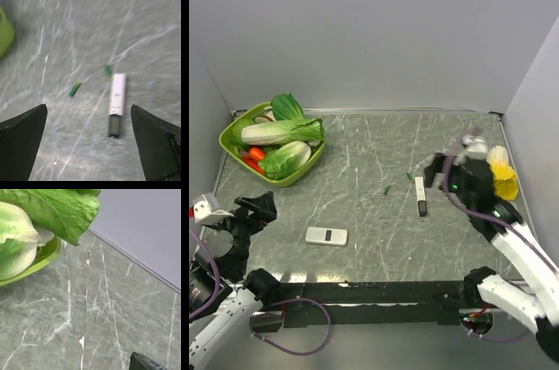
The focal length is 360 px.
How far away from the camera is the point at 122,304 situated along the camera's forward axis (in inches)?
28.69

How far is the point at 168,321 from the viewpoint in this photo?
0.809 meters

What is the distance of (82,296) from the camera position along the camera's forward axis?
0.655m

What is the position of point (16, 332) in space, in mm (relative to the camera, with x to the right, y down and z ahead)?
(-107, 76, 504)

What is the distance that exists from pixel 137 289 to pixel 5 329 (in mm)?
378

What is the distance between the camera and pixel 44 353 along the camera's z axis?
518mm

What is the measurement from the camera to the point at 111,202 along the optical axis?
78.1 centimetres

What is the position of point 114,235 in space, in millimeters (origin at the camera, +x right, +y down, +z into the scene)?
(52, -96, 841)

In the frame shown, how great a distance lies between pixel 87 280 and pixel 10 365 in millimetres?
270

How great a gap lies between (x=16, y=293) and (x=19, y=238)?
0.147m

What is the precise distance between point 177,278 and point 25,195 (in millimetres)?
556

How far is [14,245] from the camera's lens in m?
0.390

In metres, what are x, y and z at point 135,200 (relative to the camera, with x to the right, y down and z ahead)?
(0.090, -0.160, 0.775)

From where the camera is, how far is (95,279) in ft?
2.334

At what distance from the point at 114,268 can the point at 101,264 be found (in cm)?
4.2

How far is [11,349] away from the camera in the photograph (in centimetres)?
48.1

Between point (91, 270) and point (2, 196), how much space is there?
306 millimetres

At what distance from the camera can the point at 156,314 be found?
793mm
